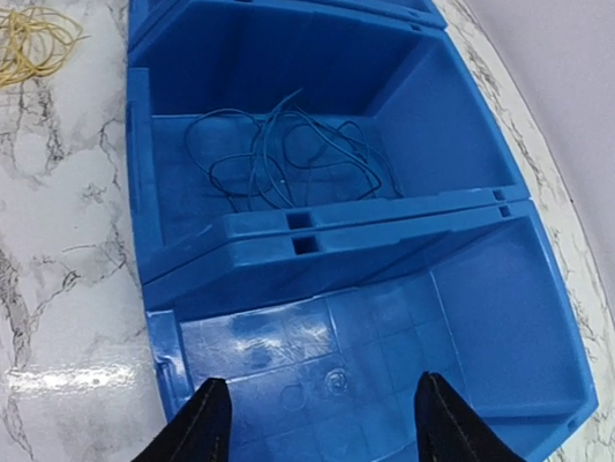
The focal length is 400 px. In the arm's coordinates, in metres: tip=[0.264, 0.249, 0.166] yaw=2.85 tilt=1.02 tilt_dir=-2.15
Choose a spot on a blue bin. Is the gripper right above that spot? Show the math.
Blue bin: at (321, 325)
Spot straight below the gripper: (218, 394)
Gap right in the picture ≈ 0.066 m
Gap up in the picture ≈ 0.050 m
Picture right, in the arm's axes = (cos(yaw), sin(yaw)) = (cos(2.85), sin(2.85)) = (-0.958, 0.287)
Picture up, in the arm's axes = (-sin(yaw), cos(yaw)) = (-0.287, -0.958)
Move = gap right × picture right + gap up × picture up = 0.066 × (-0.958, 0.287) + 0.050 × (-0.287, -0.958) = (-0.078, -0.029) m
Goal = tip + move = (0.264, 0.249) + (-0.078, -0.029) = (0.186, 0.220) m
Length of the move = √((-0.078)² + (-0.029)²) = 0.083 m
Lined up (within 0.02 m)? 0.083 ≥ 0.02, so no
